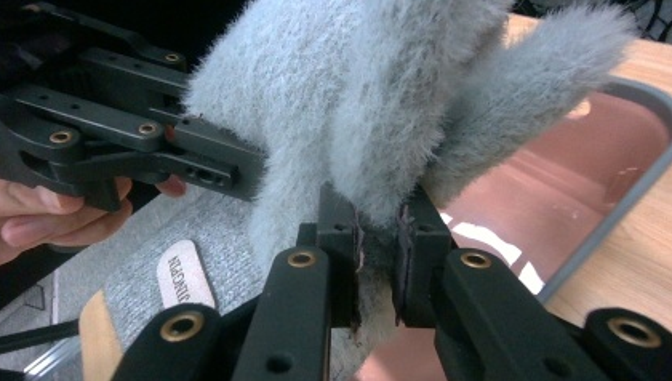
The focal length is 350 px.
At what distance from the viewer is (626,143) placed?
21.2 centimetres

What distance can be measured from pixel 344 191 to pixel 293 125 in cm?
3.3

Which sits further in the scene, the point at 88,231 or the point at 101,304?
the point at 101,304

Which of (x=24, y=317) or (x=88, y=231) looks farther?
(x=24, y=317)

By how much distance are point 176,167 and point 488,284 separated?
103 millimetres

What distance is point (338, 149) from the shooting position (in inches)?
3.76

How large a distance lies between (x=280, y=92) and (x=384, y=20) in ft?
0.14

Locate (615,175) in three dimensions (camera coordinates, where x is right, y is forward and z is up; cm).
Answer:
(18.5, 23.0, 1.0)

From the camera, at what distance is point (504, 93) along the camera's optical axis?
8.7cm

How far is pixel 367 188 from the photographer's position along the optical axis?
8.8cm

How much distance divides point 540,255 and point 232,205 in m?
0.29

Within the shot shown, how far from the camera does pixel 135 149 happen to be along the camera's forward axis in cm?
11.5

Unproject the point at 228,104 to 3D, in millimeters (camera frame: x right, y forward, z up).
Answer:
(-37, 118, 29)

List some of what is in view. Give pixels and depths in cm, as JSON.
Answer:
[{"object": "small label", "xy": [183, 276], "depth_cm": 33.9}]

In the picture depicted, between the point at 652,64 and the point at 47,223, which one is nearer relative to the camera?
the point at 47,223

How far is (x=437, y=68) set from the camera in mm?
78

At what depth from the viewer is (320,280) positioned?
63 mm

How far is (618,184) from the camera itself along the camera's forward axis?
230mm
